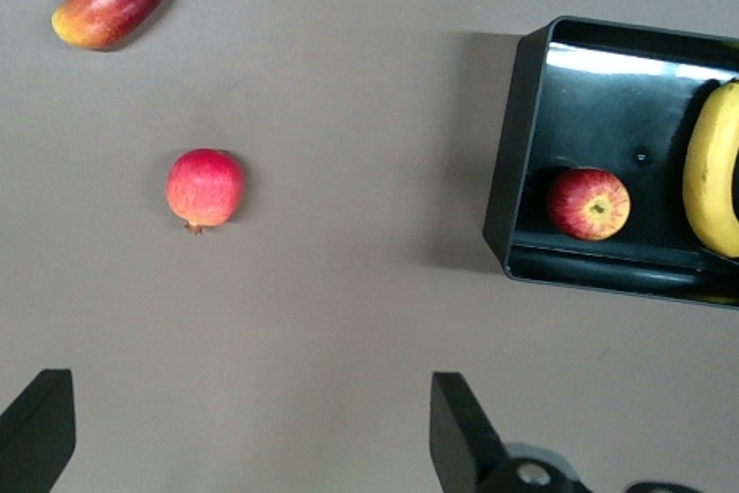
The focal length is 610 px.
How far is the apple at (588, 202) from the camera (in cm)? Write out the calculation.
Physical span: about 7.1 cm
Endpoints: (588, 168), (588, 240)
Span in pixels = 240 - 168 = 72 px
Depth = focal length * physical span / span in pixels = 610 * 7.1 / 72 = 60.2 cm
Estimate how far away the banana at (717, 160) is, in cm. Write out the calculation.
Physical span: about 17.0 cm
Endpoints: (709, 94), (730, 257)
Span in pixels = sqrt((730 - 709)^2 + (257 - 94)^2) = 164 px
Depth = focal length * physical span / span in pixels = 610 * 17.0 / 164 = 63.2 cm
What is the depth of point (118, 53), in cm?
63.8
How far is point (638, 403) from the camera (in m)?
0.69
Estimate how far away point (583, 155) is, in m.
0.64
